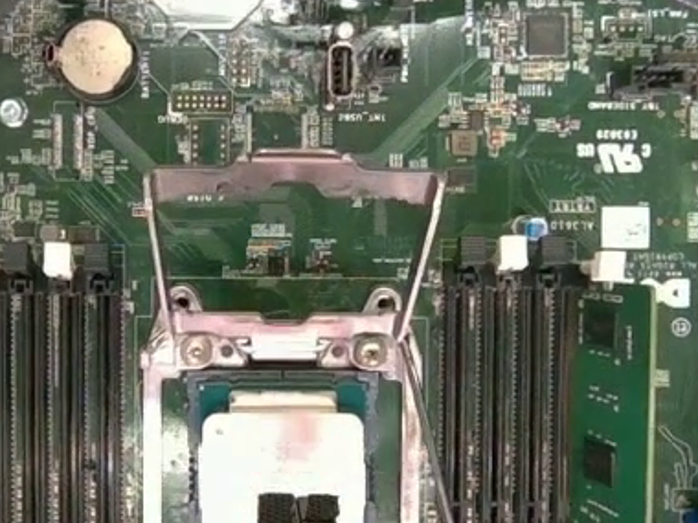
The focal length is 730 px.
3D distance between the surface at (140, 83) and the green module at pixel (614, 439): 0.15 meters
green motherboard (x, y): (537, 127)
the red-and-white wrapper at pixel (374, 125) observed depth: can't see any red-and-white wrapper
